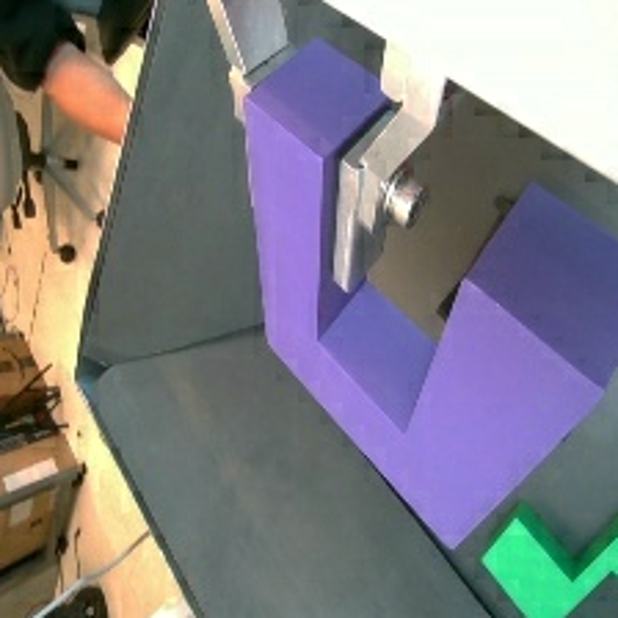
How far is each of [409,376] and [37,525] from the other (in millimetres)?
2634

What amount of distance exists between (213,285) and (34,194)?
2346 mm

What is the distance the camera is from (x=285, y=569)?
16.47 inches

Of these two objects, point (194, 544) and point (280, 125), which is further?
point (194, 544)

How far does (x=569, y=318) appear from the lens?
0.291 feet

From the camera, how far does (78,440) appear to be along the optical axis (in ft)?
7.293

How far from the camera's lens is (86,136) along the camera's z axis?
6.185ft

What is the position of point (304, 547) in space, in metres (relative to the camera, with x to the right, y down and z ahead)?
(-0.004, 0.178, 0.425)

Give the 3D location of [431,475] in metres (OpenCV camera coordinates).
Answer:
(0.043, 0.044, 0.153)

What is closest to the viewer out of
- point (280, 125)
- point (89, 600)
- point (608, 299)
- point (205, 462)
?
point (608, 299)

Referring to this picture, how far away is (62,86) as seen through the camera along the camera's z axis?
27.31 inches

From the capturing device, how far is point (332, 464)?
0.455 m

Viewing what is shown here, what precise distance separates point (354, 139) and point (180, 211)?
1.223ft

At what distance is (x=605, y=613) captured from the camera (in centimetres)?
35.3

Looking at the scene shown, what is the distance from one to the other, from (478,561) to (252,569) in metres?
0.216

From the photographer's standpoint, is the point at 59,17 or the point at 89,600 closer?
the point at 59,17

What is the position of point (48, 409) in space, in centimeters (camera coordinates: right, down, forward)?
(-147.3, 42.8, 235.0)

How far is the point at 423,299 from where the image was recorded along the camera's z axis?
418 millimetres

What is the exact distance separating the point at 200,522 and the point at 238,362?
0.458 ft

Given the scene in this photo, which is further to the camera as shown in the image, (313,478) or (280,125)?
(313,478)

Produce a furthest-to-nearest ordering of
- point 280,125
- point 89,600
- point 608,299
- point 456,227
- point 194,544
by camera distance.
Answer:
point 89,600
point 194,544
point 456,227
point 280,125
point 608,299

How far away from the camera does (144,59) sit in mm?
399
